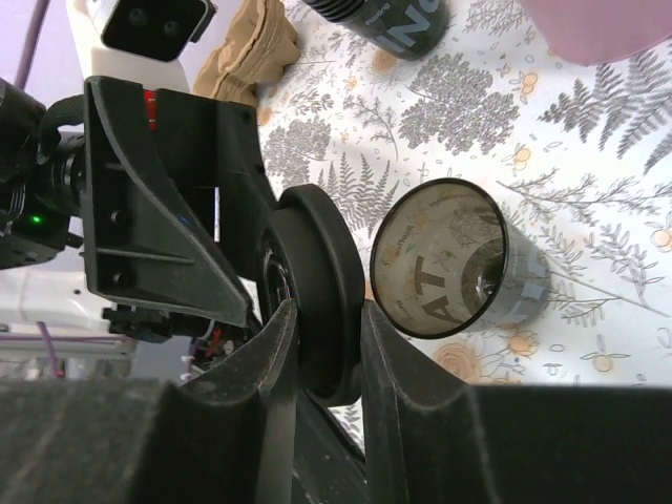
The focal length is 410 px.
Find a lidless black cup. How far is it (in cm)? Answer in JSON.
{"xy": [456, 270], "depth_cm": 29.8}
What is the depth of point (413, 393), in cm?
7.1
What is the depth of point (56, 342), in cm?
77.8
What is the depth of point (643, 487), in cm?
2.9
